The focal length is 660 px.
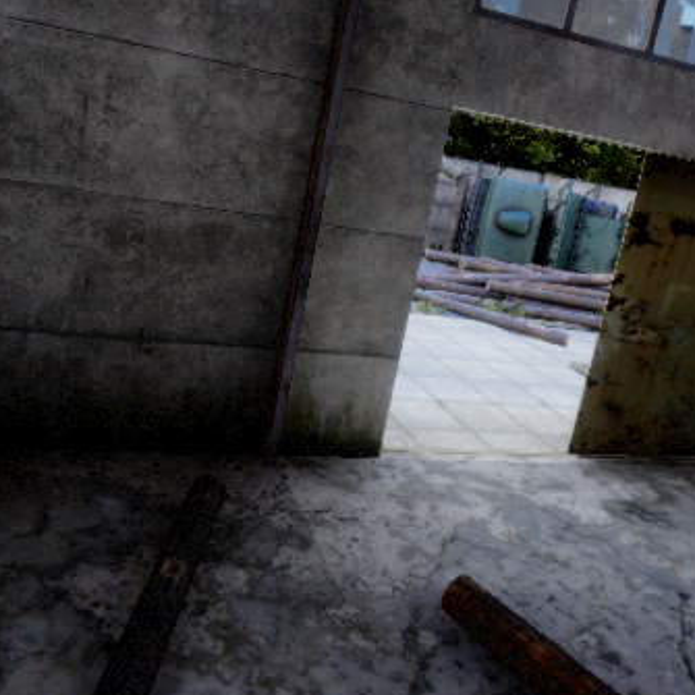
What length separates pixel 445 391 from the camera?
10629 millimetres

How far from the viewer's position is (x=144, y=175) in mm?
5775

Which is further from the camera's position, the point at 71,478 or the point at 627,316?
the point at 627,316

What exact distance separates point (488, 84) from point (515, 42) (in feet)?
1.63

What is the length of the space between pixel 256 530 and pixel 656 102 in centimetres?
620

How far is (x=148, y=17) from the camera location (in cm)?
532

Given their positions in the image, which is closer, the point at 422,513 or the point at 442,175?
the point at 422,513

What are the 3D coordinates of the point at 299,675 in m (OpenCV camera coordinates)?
(-0.32, 2.04, 4.53)

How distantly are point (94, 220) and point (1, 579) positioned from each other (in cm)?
294

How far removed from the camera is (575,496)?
7.81m

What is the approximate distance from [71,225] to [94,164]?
58 centimetres

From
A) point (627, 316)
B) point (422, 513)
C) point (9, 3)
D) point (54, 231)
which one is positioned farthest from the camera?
point (627, 316)

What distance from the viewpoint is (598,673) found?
5184 millimetres

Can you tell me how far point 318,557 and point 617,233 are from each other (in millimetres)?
20840

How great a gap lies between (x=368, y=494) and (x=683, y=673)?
285cm

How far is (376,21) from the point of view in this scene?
5988 millimetres

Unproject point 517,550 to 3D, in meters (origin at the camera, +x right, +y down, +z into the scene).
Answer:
(1.53, 1.80, 6.49)

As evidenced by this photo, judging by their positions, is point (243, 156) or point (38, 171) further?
point (243, 156)

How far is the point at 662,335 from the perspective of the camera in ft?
28.8

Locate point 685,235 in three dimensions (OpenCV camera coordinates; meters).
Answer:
(4.17, -1.44, 8.38)

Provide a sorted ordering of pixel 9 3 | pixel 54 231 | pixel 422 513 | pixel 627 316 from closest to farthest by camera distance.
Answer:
pixel 9 3
pixel 54 231
pixel 422 513
pixel 627 316

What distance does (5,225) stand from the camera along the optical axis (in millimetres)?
5532

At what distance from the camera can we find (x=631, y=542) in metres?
7.10
